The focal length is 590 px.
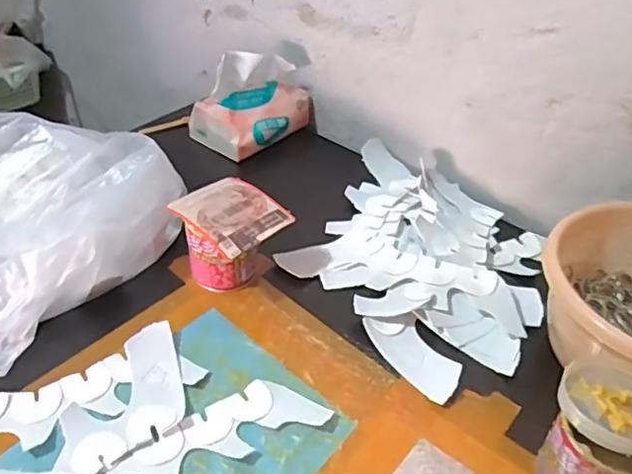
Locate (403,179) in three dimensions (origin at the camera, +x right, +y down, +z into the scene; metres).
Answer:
(0.100, -0.066, 0.676)

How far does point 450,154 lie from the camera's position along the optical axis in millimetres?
656

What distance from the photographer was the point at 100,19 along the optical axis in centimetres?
107.4

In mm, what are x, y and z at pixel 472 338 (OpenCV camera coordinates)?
(132, 85, 502)

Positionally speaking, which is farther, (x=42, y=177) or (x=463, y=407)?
(x=42, y=177)

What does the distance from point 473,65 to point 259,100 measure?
26.0cm

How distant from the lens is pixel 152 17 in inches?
37.11

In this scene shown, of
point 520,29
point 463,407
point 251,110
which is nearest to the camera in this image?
point 463,407

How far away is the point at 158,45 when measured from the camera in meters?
0.968

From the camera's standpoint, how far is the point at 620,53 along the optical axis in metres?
0.489

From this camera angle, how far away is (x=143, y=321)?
50.2 cm

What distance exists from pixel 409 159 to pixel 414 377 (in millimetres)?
307

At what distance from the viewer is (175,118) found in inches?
31.04

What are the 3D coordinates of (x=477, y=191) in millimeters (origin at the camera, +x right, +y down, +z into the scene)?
(177, -51, 651)

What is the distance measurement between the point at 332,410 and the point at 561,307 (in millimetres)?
190

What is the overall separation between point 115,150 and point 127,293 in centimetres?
14.4

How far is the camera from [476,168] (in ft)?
2.110

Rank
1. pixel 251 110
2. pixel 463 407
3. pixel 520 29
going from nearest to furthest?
pixel 463 407, pixel 520 29, pixel 251 110

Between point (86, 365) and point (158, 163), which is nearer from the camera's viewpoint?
point (86, 365)

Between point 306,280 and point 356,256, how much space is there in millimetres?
56

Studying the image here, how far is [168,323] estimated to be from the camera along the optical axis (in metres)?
0.495

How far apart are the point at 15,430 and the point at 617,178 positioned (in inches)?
21.62

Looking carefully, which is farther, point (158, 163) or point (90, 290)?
point (158, 163)
